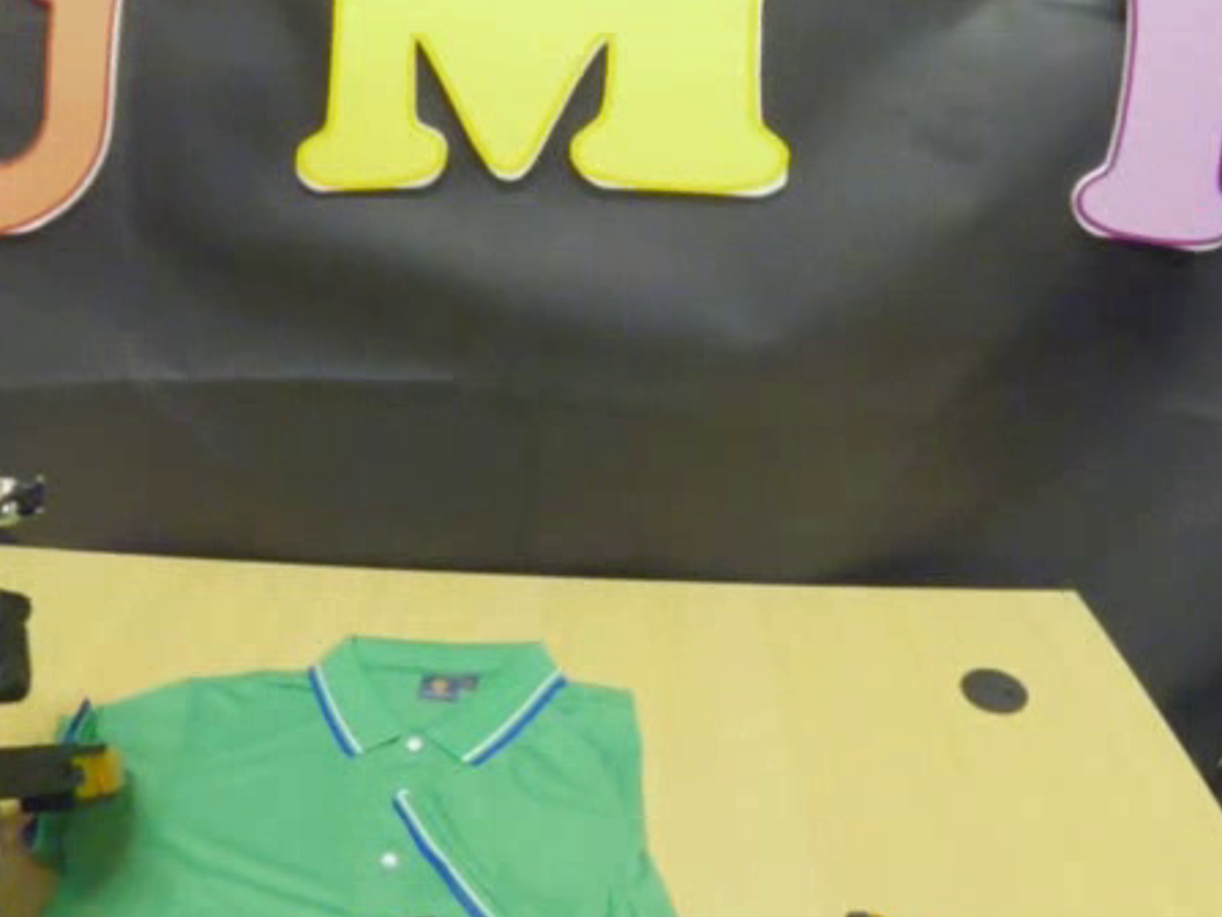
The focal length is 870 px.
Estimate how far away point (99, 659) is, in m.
0.586
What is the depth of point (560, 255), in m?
0.591
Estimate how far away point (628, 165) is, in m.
0.556
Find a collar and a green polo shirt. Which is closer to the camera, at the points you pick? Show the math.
Collar: at (377, 675), depth ≈ 60.3 cm
Green polo shirt: at (366, 790), depth ≈ 50.7 cm
Compare the depths: 50.7 < 60.3
Closer to the camera: green polo shirt
